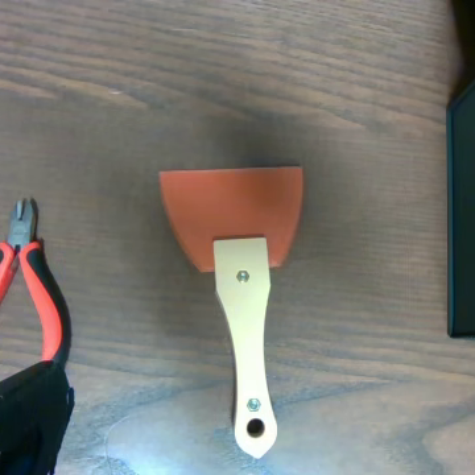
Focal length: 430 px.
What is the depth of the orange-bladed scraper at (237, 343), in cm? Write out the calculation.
Actual size: about 17.3 cm
Edge pixels: (231, 168), (241, 448)
Size in pixels = sqrt((241 - 231)^2 + (448 - 168)^2) = 280 px
Distance = focal length * actual size / size in pixels = 430 * 17.3 / 280 = 26.6 cm
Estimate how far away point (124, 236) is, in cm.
27.6
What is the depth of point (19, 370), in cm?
24.8
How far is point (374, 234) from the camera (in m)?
0.303
